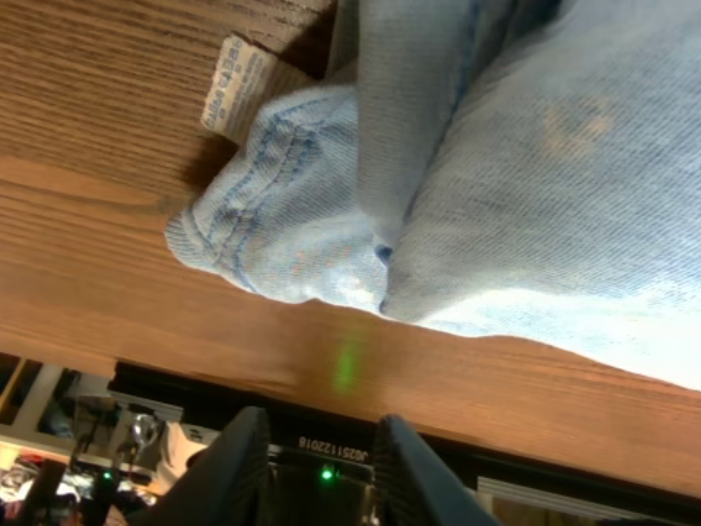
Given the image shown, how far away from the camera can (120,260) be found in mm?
180

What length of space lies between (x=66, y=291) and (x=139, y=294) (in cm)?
4.2

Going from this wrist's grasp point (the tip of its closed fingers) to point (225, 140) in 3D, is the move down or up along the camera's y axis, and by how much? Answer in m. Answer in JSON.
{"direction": "up", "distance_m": 0.064}

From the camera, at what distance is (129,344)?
0.885 ft

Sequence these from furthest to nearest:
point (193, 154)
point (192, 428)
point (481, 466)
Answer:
point (481, 466) → point (192, 428) → point (193, 154)

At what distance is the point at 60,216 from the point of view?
0.521 ft

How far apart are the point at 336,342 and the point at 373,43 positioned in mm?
154

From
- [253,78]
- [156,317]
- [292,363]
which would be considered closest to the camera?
[253,78]

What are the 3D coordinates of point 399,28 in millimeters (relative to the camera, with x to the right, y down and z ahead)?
(7, -36, 73)

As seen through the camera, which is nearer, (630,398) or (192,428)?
(630,398)

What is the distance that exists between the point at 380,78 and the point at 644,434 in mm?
252

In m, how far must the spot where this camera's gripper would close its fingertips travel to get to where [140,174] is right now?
0.088

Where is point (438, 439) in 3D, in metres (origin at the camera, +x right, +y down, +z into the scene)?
(0.060, 0.120, 0.326)

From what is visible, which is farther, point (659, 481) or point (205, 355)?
point (659, 481)

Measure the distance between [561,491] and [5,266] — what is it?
0.362 meters

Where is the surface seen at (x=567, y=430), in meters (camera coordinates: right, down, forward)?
(0.117, 0.091, 0.263)

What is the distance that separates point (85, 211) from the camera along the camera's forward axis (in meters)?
0.153

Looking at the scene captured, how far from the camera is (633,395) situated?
0.675 feet

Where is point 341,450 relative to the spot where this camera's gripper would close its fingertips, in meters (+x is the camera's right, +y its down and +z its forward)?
(0.000, 0.086, 0.209)

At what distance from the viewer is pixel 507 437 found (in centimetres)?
29.4

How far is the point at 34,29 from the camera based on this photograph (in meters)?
0.095

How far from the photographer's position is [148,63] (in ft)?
0.324

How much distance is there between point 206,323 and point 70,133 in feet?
0.383

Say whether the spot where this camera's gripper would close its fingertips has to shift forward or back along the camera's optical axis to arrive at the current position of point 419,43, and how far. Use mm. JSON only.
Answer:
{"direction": "back", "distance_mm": 21}

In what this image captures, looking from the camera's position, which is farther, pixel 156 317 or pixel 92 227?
pixel 156 317

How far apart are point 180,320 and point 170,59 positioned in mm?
151

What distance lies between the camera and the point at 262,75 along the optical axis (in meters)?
0.097
